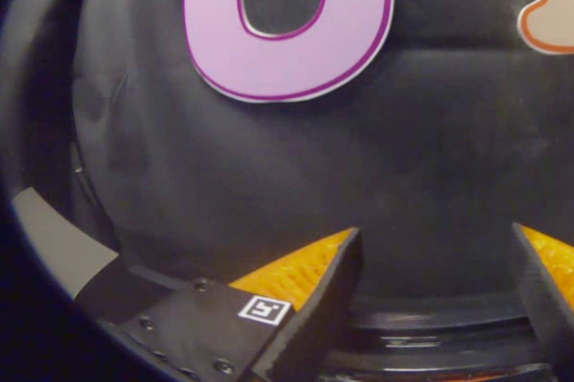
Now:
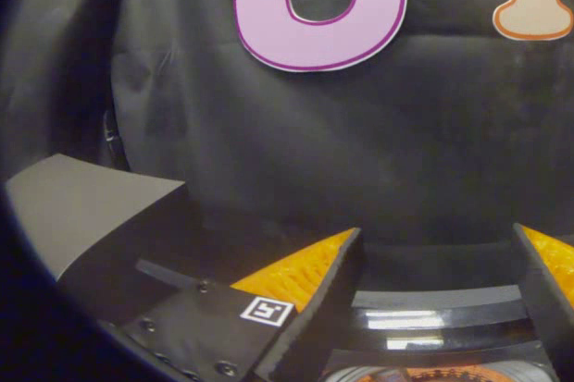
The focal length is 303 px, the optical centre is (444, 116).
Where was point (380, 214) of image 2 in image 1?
[376, 268]
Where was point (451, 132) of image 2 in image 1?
[461, 177]
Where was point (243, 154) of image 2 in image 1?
[210, 198]
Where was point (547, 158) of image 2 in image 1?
out of view
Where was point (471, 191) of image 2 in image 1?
[487, 243]
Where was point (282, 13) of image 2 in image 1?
[234, 23]
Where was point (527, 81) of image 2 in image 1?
[560, 108]
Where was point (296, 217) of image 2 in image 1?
hidden
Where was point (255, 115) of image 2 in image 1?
[216, 153]
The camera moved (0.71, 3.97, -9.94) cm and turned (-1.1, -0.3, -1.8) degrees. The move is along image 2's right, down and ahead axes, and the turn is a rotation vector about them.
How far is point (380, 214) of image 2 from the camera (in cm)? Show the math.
In image 1: (376, 268)
Lens distortion: too large to triangulate
Depth ≈ 43.9 cm
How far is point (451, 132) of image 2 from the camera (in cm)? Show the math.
In image 1: (461, 177)
Lens distortion: too large to triangulate
Depth ≈ 39.7 cm
